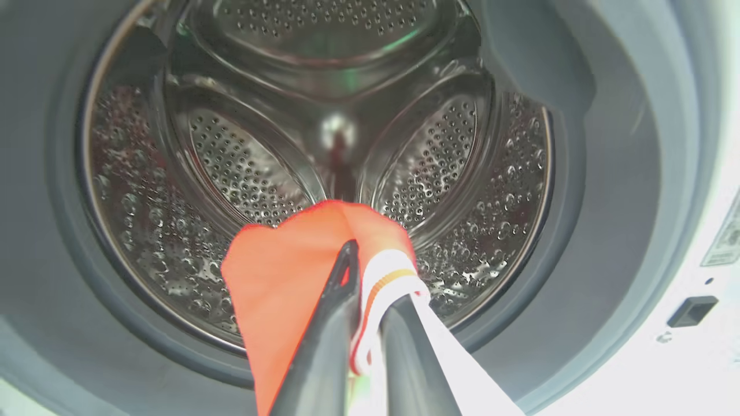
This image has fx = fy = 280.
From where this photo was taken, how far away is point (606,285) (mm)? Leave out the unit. 113
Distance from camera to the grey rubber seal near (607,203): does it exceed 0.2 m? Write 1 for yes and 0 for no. 0
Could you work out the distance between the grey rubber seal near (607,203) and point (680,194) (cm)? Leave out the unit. 2.4
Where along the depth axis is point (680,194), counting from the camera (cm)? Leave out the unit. 8.0
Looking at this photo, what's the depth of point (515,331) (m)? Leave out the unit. 0.157
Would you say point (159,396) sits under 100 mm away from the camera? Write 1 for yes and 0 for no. 0
